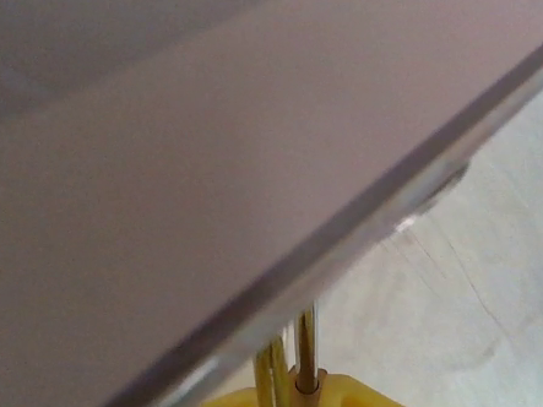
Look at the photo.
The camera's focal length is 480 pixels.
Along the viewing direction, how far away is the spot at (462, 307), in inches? Roughly 6.0 in from the viewpoint.
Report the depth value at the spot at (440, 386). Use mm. Depth: 146 mm.
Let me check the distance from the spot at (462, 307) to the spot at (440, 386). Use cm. My estimate is 2.6 cm.
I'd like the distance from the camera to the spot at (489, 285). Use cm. About 16.0 cm.
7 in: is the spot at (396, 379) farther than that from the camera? no
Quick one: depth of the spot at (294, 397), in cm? I'd estimate 7.9 cm.
